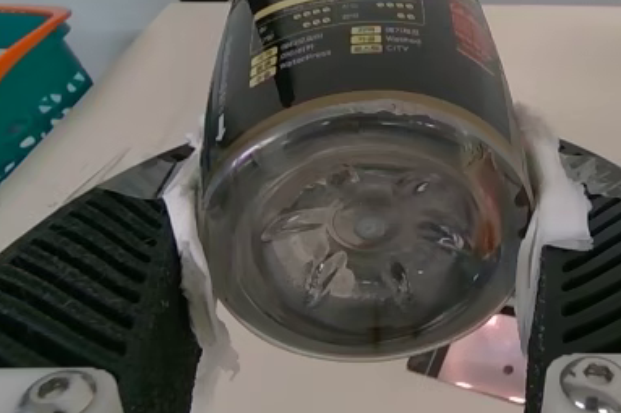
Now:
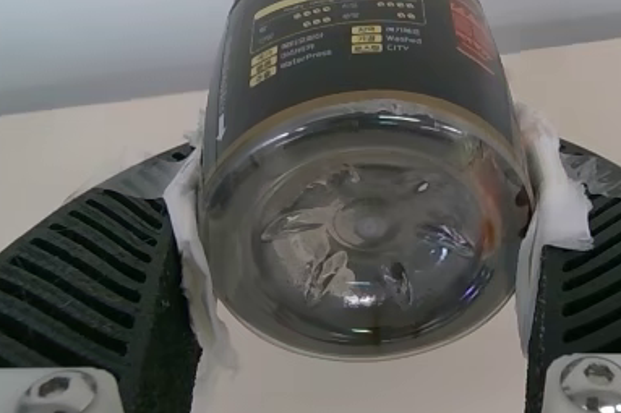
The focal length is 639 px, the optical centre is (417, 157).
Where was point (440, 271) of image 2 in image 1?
moved
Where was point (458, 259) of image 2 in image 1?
moved
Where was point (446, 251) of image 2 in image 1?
moved
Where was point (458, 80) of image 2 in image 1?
on the gripper
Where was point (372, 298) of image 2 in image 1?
moved
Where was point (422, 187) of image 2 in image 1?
moved
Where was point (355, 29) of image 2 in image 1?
moved
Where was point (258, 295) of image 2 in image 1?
on the gripper
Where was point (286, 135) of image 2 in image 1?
moved
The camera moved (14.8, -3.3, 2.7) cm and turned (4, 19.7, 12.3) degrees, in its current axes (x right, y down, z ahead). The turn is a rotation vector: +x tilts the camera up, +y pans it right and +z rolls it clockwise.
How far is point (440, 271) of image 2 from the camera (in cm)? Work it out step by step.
Match in image 1: it moved, so can't triangulate
Estimated depth ≈ 10.6 cm
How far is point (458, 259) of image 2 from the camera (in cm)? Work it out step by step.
Match in image 1: it moved, so can't triangulate
Estimated depth ≈ 10.6 cm
